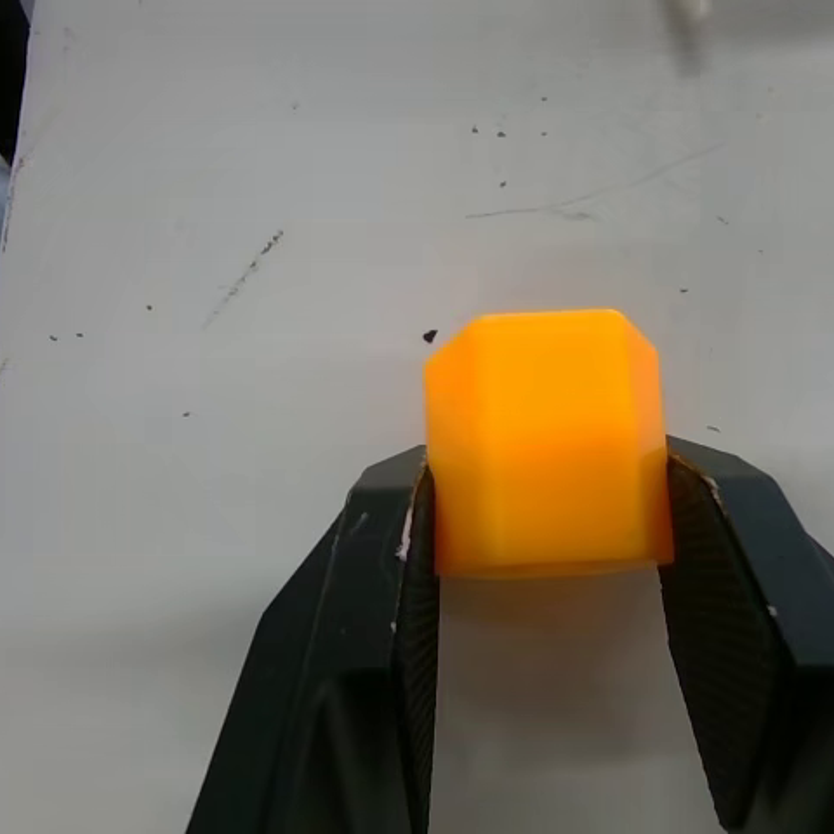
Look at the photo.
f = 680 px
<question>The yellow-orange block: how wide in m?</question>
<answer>0.030 m</answer>
